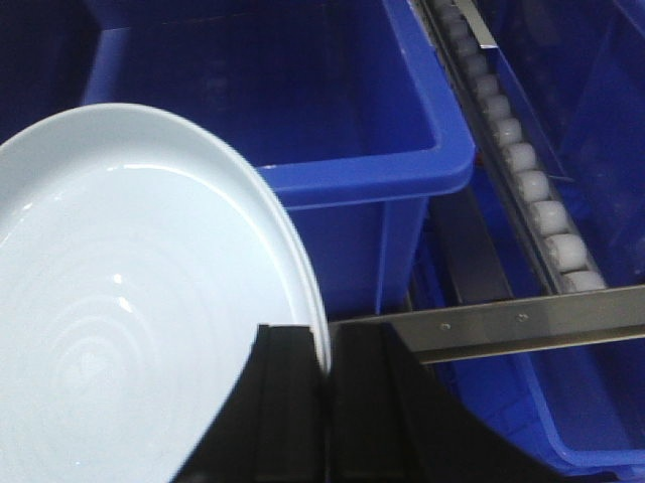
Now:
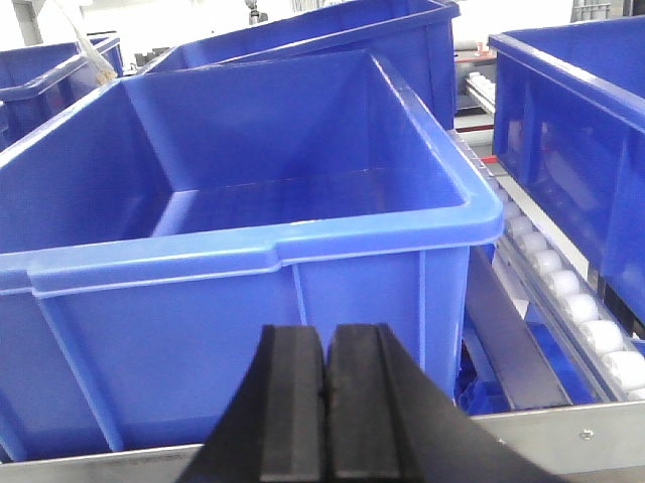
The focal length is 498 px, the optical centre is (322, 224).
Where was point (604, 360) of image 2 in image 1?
[546, 241]
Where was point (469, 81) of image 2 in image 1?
out of view
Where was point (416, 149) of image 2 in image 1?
[385, 34]
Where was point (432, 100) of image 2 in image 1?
out of view
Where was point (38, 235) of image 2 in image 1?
out of view
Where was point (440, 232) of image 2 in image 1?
[408, 185]
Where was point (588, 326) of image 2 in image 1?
[537, 206]
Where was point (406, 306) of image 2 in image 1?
[368, 237]
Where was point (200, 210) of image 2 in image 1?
[136, 58]
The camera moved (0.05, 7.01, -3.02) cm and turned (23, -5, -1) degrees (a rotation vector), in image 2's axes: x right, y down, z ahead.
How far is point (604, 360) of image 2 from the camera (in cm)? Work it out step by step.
Same point in image 1: (546, 241)
Lens distortion: small
Without the rotation = (546, 241) rotated by (-23, 5, 1) degrees = (627, 467)
Disparity in y = 467 − 360 = 107 px
Pixels from centre = 467 − 224 = 243 px
Depth = (focal length × move down − pixels from centre × move ahead) / disparity = (498 × 7.01 − 243 × (-3.02)) / 107 = (3490.98 − (-733.86)) / 107 = 4224.84 / 107 = 39.5 cm
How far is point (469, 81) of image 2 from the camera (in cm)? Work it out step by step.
Same point in image 1: out of view, so can't triangulate
Depth ≈ 110.5 cm
